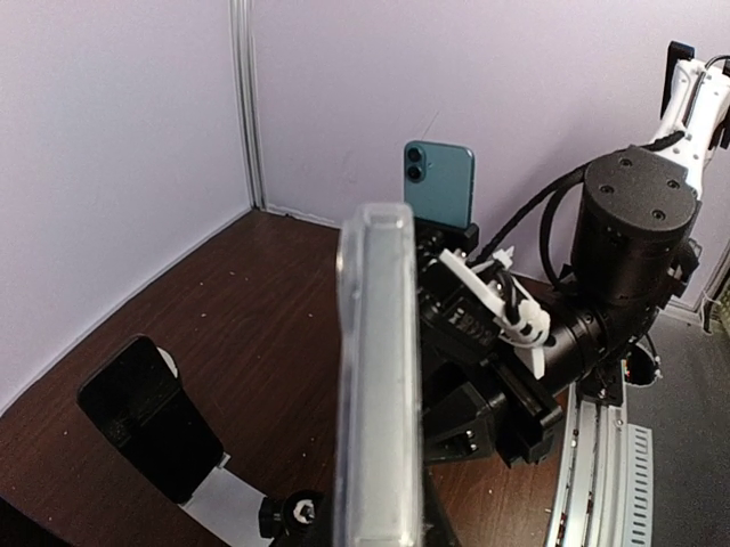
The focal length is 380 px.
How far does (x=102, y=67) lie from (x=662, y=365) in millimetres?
999

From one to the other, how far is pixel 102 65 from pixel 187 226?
367 mm

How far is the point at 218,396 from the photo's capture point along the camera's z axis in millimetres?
445

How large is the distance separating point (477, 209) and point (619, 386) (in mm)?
406

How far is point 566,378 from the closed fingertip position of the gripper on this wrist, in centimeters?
14.2

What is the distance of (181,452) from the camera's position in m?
0.265

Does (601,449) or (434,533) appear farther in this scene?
(601,449)

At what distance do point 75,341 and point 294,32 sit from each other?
0.695 metres

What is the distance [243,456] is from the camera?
1.249ft

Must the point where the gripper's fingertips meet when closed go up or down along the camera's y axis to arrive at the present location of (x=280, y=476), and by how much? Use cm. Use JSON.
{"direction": "down", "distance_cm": 15.1}

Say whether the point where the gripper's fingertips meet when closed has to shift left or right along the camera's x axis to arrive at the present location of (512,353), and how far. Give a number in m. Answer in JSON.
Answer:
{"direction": "right", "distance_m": 0.069}

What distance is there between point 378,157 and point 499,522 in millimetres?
644

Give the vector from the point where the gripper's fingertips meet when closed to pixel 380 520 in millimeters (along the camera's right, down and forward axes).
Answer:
(0, -25, -53)

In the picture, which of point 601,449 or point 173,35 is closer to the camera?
point 601,449

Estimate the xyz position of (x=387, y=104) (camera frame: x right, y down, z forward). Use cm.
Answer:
(2.2, -33.4, 65.5)

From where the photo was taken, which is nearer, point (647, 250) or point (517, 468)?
point (647, 250)

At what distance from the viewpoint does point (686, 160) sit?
0.216 meters

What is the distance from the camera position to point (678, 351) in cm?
49.9

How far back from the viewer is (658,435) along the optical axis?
1.261ft

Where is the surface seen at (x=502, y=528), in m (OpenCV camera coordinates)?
(0.129, 0.246, 0.321)

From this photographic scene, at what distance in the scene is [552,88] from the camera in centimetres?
51.7

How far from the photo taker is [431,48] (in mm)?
563

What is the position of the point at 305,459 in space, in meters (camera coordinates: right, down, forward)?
(-0.076, 0.189, 0.384)

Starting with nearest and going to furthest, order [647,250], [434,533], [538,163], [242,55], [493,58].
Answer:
[434,533]
[647,250]
[493,58]
[538,163]
[242,55]

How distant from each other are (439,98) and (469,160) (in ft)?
1.185

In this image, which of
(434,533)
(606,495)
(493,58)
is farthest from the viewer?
(493,58)

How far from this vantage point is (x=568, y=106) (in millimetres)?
521
